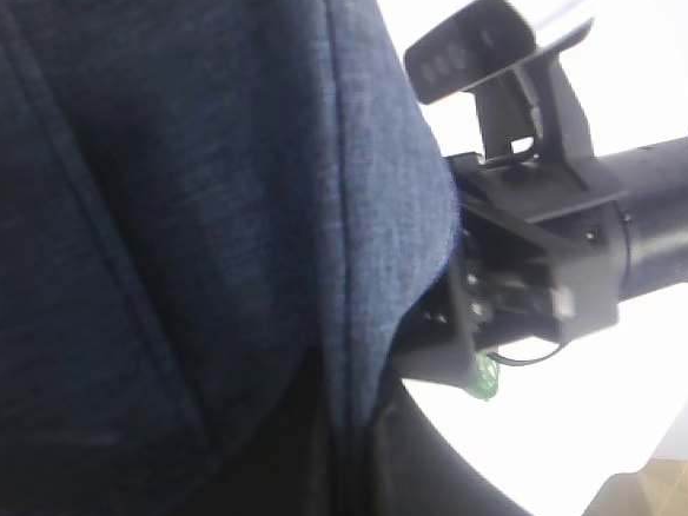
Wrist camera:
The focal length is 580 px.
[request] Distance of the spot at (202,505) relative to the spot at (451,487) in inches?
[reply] 1.2
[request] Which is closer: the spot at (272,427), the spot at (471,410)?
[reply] spot at (272,427)
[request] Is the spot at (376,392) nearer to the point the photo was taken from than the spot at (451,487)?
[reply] No
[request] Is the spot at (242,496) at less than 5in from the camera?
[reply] Yes
